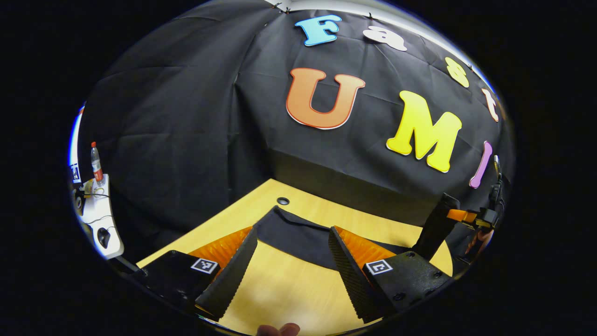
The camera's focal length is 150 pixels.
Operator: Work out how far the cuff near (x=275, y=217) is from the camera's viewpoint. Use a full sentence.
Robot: The scene depth at the cuff near (x=275, y=217) is 49 centimeters.
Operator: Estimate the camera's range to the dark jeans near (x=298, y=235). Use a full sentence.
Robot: The dark jeans near (x=298, y=235) have a depth from the camera of 43 centimeters.
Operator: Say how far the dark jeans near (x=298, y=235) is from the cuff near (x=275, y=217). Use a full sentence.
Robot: Going straight from the dark jeans near (x=298, y=235) to the cuff near (x=275, y=217) covers 11 centimeters.
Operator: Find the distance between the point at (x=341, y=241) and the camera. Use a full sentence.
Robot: Looking through the camera, the point at (x=341, y=241) is about 11 centimeters away.
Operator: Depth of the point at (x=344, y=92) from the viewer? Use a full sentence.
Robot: Measured from the camera, the point at (x=344, y=92) is 50 centimeters away.
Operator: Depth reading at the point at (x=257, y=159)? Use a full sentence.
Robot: In camera coordinates, the point at (x=257, y=159) has a depth of 72 centimeters.
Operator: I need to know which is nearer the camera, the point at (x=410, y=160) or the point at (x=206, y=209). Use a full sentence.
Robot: Between the point at (x=410, y=160) and the point at (x=206, y=209), the one closer to the camera is the point at (x=410, y=160).
